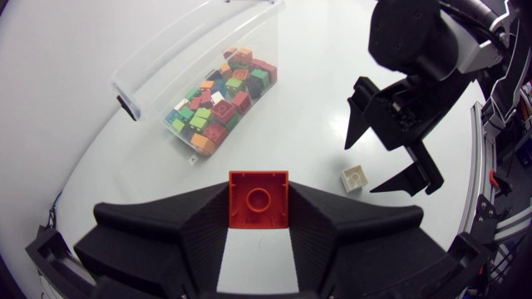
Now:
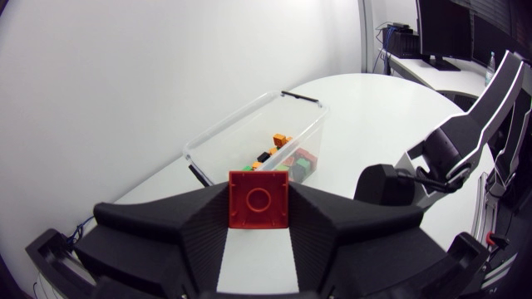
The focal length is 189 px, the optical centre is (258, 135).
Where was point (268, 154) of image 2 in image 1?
[218, 71]
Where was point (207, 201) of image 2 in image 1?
on the gripper
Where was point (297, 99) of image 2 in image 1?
[244, 1]
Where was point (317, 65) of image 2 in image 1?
out of view
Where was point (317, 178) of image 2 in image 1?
[280, 91]
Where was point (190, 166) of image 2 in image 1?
[118, 97]
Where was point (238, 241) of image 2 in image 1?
[191, 179]
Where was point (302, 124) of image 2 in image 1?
[253, 28]
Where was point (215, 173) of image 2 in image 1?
[155, 101]
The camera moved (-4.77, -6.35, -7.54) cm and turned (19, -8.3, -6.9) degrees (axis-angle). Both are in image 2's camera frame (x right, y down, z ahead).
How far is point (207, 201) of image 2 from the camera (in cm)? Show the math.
In image 1: it moves with the camera, so can't triangulate
Depth by eye ≈ 6.7 cm
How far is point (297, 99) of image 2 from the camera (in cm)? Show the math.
In image 1: (244, 1)
Lens distortion: too large to triangulate
Depth by eye ≈ 43.3 cm
